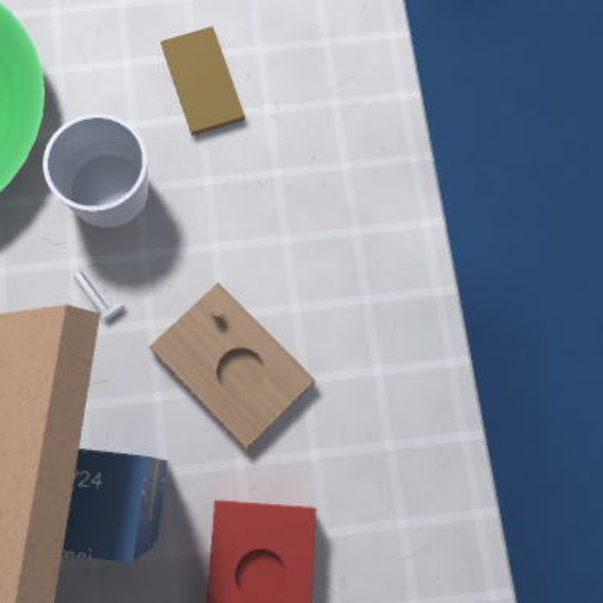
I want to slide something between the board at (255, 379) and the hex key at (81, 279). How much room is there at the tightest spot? 3 centimetres
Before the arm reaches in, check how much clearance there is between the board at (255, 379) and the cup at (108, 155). 6 centimetres
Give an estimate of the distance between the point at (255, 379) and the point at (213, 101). 17 centimetres
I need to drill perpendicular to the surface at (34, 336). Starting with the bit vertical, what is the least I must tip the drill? 44°
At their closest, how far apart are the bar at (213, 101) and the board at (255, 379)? 10 centimetres
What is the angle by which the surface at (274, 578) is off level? 1°
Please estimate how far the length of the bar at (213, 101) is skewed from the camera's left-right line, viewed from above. 71°
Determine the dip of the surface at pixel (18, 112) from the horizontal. 31°
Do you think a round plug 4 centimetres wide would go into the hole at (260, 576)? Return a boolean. false
